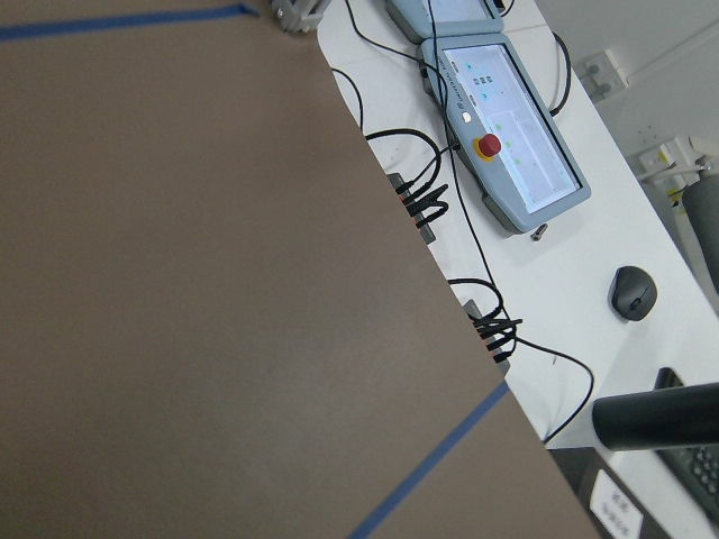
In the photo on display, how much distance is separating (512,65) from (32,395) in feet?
2.553

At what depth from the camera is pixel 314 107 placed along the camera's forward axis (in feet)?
1.500

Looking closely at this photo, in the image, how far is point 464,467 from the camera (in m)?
0.423

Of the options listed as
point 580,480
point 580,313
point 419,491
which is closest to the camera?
point 419,491

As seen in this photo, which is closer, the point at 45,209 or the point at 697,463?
the point at 45,209

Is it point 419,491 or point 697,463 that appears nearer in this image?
point 419,491

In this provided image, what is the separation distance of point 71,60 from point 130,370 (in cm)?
21.4

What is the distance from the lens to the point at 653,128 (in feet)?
6.783

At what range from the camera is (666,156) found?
202.1 cm

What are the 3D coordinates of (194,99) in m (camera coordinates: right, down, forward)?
(-0.126, -0.128, 0.394)

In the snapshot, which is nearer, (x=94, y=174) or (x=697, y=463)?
(x=94, y=174)

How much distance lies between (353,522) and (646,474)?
0.547 meters

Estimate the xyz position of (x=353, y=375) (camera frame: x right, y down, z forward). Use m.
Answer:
(-0.006, 0.082, 0.394)

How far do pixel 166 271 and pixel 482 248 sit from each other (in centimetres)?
44.6

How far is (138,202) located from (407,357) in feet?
0.769

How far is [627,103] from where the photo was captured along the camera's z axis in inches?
82.41

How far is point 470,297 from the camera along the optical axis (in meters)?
0.619

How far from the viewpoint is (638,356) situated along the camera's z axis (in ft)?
2.626

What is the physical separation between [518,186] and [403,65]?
0.228 metres

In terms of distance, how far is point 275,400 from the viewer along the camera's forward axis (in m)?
0.355

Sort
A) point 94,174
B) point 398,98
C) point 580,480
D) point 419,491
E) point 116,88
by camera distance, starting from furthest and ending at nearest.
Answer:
point 398,98
point 580,480
point 419,491
point 116,88
point 94,174

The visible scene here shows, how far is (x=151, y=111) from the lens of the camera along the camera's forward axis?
0.372 meters

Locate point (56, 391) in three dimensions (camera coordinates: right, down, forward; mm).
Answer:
(-169, 69, 287)
